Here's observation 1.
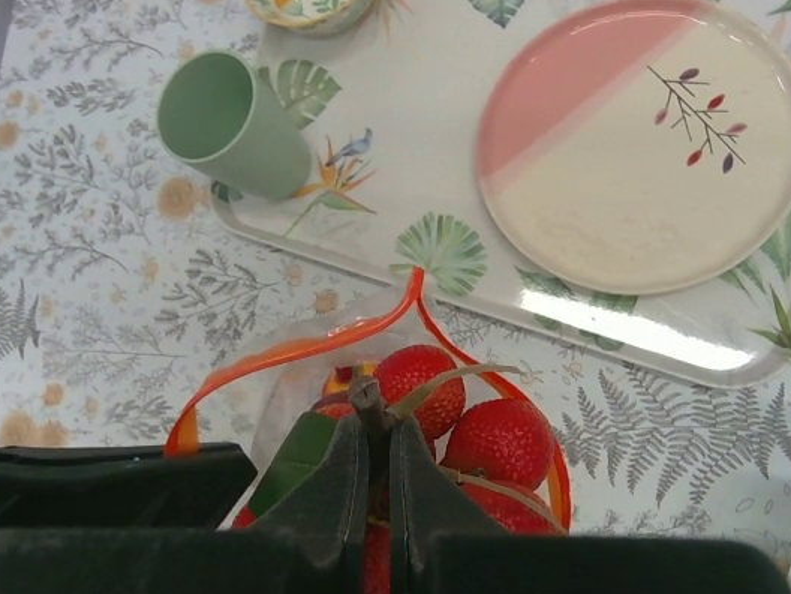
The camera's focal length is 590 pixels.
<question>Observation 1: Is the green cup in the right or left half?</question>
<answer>left</answer>
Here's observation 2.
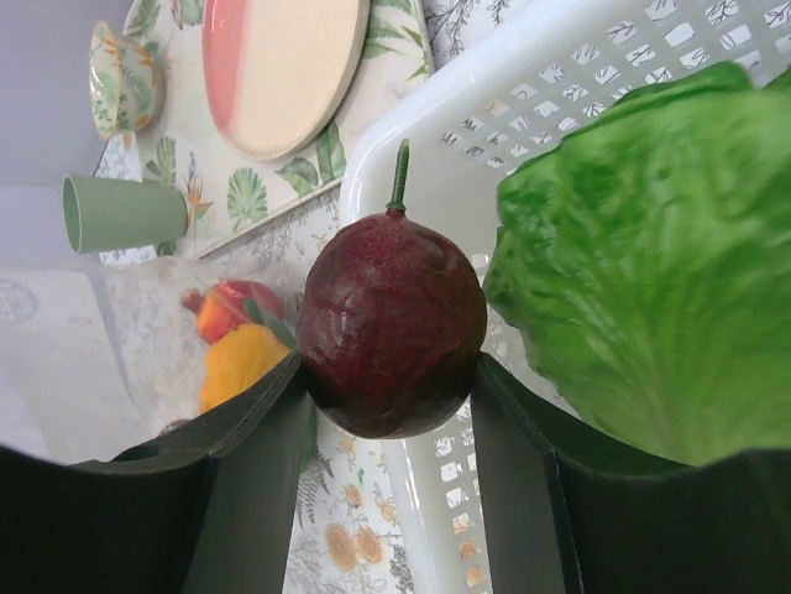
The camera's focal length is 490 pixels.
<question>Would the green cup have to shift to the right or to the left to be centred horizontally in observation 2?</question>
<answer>right</answer>
